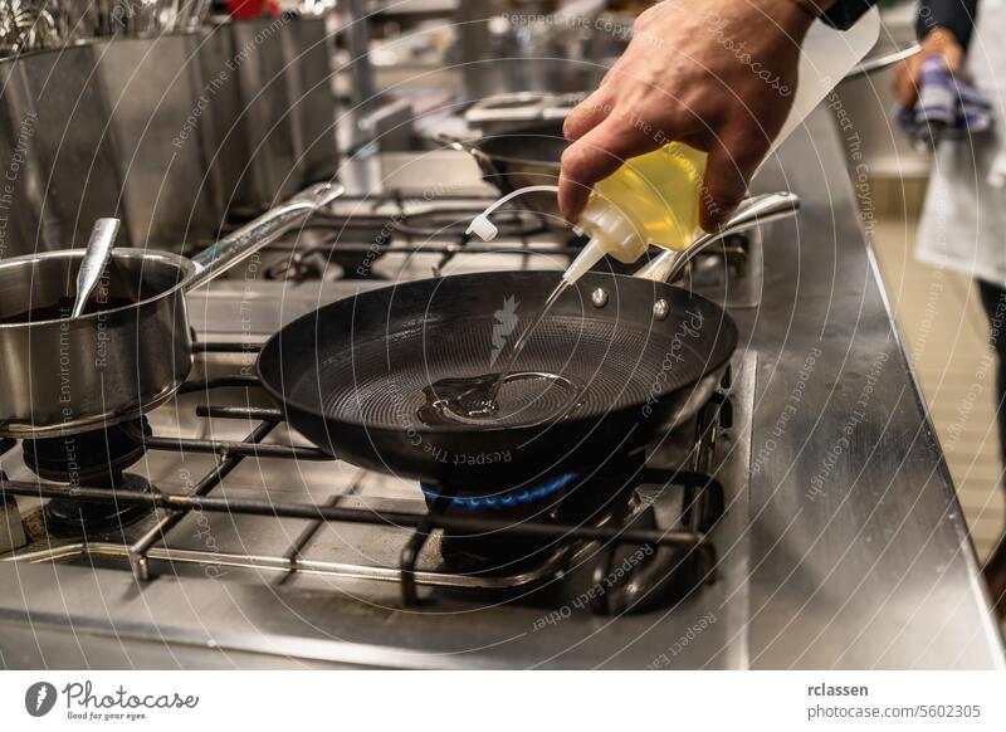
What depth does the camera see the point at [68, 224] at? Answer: Approx. 1075mm
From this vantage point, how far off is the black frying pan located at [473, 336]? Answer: Approx. 922mm
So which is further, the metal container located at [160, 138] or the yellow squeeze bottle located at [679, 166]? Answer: The metal container
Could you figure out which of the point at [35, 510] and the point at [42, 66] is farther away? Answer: The point at [42, 66]
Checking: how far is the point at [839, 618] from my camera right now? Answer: Approx. 740mm
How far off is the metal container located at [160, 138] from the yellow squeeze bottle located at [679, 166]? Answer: Approx. 531mm
